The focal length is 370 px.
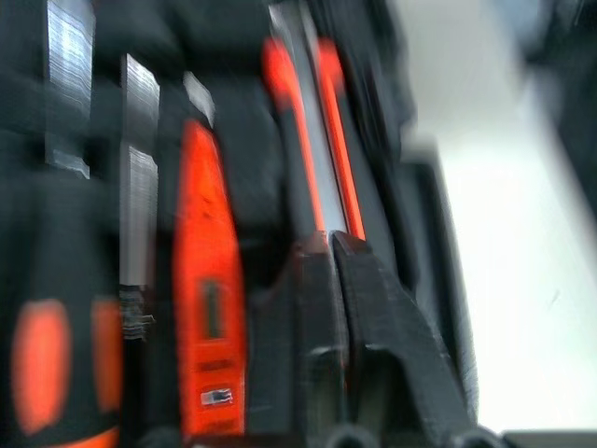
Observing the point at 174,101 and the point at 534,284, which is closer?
the point at 174,101

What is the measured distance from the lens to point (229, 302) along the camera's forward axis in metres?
0.110

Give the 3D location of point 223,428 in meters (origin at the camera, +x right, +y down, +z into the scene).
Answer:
(-0.020, 0.055, 0.099)

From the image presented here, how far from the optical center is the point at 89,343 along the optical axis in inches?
3.84

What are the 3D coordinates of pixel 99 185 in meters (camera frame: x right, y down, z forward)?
(-0.062, -0.013, 0.115)

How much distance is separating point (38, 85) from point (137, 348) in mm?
90

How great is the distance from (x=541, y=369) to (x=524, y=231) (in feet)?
0.193

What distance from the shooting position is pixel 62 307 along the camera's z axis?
0.097m

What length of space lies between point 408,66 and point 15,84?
0.168m

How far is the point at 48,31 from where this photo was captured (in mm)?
125

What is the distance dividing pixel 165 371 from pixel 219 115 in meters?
0.088

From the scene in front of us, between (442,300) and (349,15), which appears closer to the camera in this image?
(442,300)

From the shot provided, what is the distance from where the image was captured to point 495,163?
17.5 cm

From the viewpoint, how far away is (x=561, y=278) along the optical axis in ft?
0.524

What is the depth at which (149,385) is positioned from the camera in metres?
0.104

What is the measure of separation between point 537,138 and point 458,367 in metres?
0.138

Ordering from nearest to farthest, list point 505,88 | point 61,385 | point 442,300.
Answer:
point 61,385 < point 442,300 < point 505,88

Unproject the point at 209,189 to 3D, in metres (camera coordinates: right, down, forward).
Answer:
(-0.029, -0.012, 0.121)

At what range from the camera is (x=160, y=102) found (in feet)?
0.434

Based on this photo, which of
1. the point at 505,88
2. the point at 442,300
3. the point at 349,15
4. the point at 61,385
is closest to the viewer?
the point at 61,385

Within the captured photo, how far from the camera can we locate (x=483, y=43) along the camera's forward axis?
0.206 meters

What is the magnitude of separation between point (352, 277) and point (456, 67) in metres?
0.171

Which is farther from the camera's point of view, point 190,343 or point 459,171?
point 459,171
